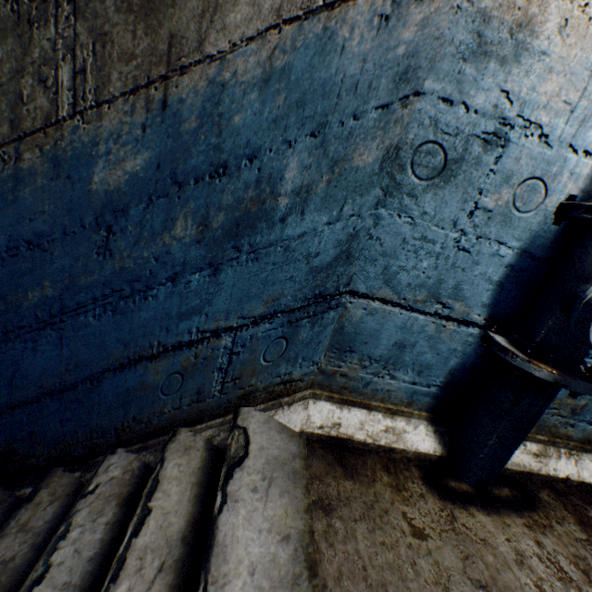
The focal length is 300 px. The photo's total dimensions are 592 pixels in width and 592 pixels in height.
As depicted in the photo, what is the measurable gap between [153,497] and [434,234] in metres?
1.31

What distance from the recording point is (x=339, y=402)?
1.25m

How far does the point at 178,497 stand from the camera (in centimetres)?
102

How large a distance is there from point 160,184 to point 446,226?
95cm

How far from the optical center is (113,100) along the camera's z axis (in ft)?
2.75

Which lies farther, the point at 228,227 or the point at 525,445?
the point at 525,445

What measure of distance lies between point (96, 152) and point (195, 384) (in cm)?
87

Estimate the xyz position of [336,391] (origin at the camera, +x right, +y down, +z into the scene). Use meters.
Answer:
(0.17, 0.40, 1.25)

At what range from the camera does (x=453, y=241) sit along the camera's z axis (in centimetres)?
103

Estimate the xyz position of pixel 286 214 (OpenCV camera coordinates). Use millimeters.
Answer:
(-32, -269, 974)

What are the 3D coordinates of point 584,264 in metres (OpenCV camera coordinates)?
(0.92, -0.10, 0.95)

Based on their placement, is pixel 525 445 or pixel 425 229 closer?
pixel 425 229

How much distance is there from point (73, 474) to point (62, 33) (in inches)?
64.0

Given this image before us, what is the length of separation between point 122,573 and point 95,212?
1.05m

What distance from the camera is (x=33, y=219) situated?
3.10 feet

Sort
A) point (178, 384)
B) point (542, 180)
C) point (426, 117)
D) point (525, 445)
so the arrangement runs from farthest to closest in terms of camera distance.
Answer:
1. point (525, 445)
2. point (178, 384)
3. point (542, 180)
4. point (426, 117)

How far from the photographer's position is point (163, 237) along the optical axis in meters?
0.98

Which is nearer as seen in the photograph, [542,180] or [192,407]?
[542,180]

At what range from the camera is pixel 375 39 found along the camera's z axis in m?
0.81

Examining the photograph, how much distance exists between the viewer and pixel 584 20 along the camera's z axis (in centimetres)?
82

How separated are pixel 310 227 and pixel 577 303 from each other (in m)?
0.85

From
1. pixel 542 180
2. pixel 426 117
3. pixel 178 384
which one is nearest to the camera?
pixel 426 117

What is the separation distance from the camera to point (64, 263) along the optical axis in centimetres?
100
